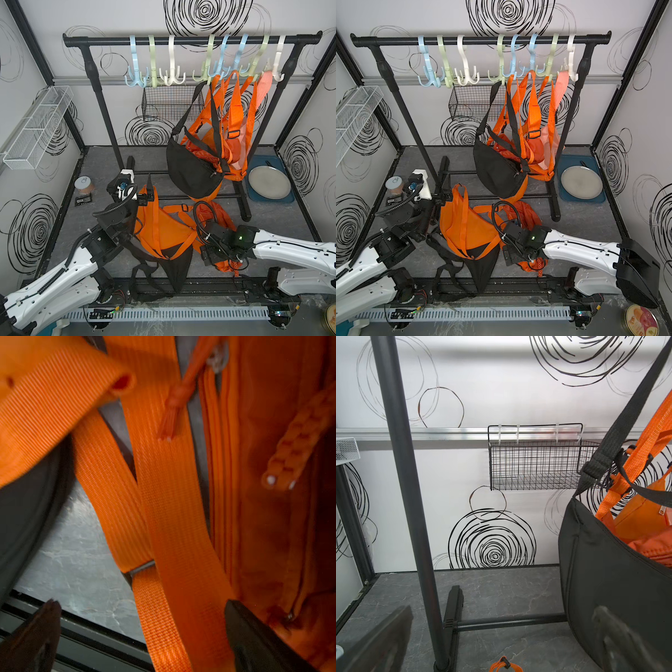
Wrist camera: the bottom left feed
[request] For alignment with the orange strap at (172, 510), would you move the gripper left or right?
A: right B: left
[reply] A
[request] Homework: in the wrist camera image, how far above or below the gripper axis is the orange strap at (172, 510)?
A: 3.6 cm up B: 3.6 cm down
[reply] A
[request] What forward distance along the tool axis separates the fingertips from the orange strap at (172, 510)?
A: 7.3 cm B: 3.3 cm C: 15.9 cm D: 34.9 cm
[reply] B
